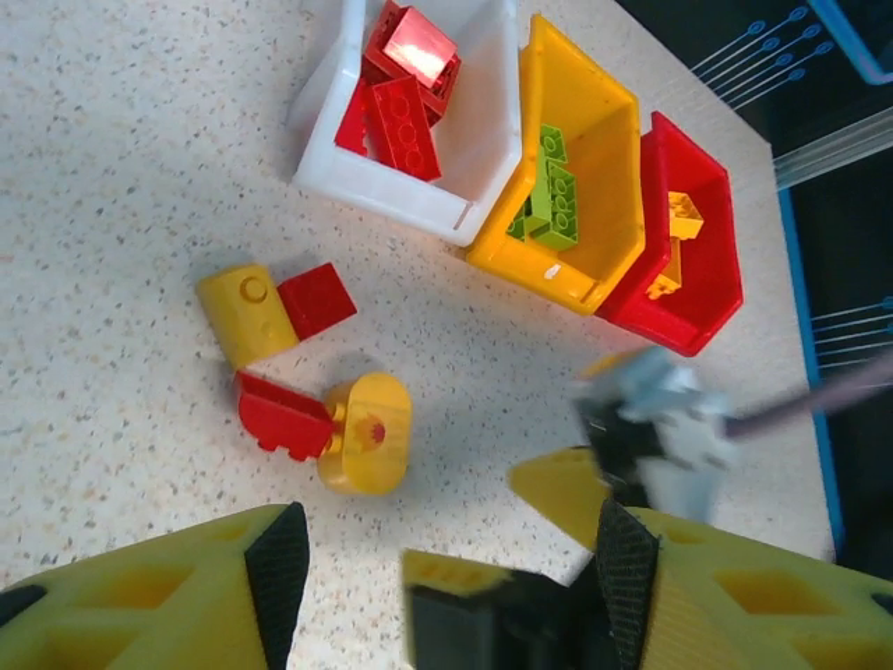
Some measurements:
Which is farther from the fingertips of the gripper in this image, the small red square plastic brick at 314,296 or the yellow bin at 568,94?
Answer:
The yellow bin
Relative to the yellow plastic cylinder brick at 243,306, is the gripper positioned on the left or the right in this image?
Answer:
Right
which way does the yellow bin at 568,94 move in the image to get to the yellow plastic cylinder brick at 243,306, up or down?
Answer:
Down
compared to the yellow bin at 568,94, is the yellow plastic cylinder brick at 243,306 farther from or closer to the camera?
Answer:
Closer
